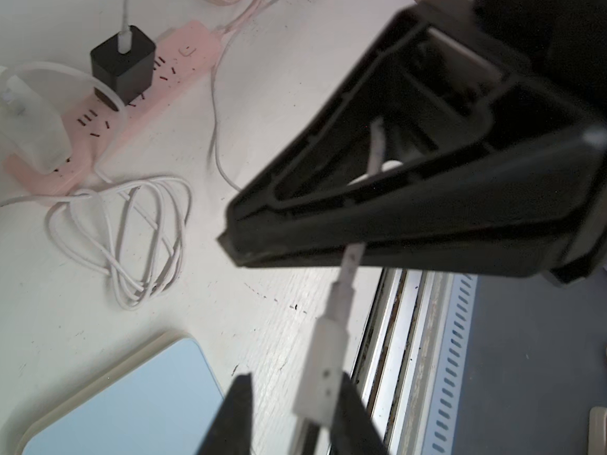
**How much farther forward along the gripper's pointing direction is the pink power strip than the fingertips? Use a full sentence.**
To be level with the pink power strip, the gripper must still advance 32.9 cm.

**Where's the white adapter at 11,106 relative to the claw, left or right? Use a full sentence.**
With the gripper as reference, the white adapter at 11,106 sits to the left.

**I need to line up with the plug at 123,71. How far sideways? Use a full sentence.**
The lateral shift required before the jaws line up with the plug at 123,71 is 13.5 cm to the left.

**side-to-side offset of the pink power strip from fingertips
Use a full sentence.**
Seen from the wrist camera, the pink power strip is offset from the fingertips by 10.8 cm to the left.

**Using the camera on the wrist, should the hand be nudged up or down to point right at the plug at 123,71? Use a full sentence.**
To point right at the plug at 123,71, the image-frame shift for the gripper is up.

**in gripper frame, up/down to the pink power strip? Use a full sentence.**
To bring the jaws onto the pink power strip vertically in the wrist view, the gripper should travel 4.4 cm up.

**Tell me the along-axis distance from the gripper's tips to the white adapter at 11,106. Use a full sentence.**
Along where the gripper points, the separation between its tips and the white adapter at 11,106 is 17.0 cm.

